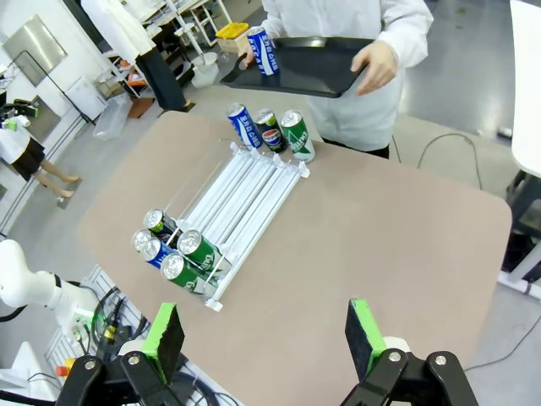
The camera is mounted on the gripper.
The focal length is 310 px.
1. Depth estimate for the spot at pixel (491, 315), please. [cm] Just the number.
112.6
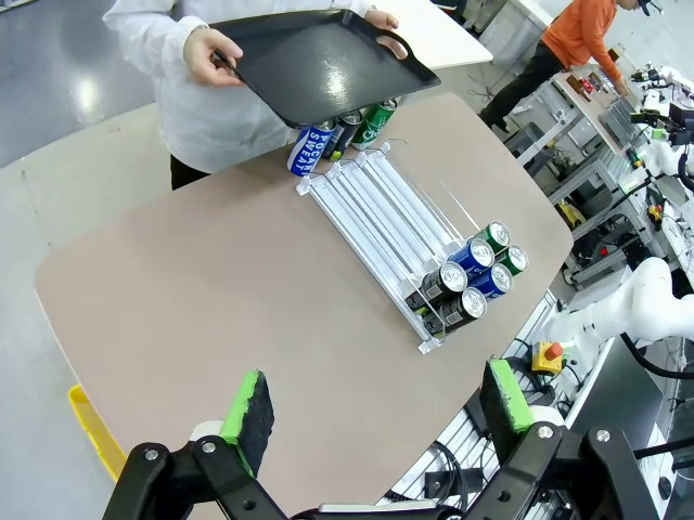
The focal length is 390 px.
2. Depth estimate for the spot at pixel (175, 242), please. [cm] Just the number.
57.1
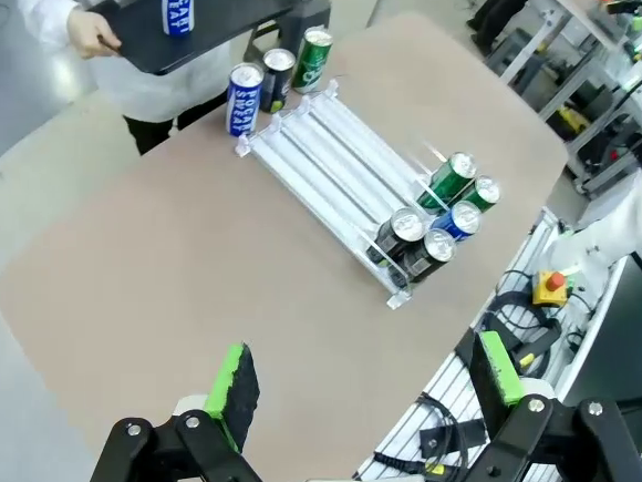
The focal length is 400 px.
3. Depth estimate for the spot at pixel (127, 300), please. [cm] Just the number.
53.4
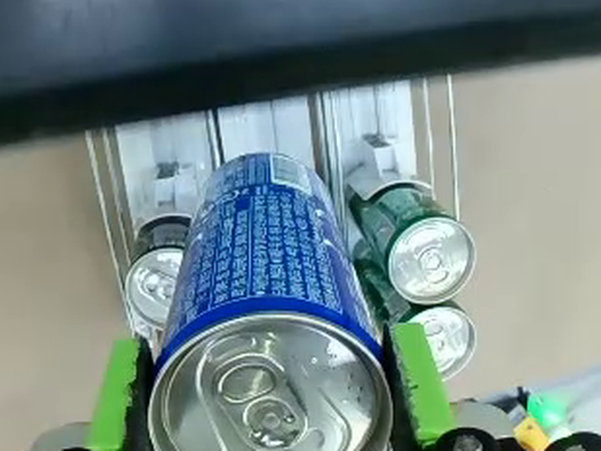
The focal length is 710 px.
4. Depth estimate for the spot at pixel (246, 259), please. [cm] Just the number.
15.8
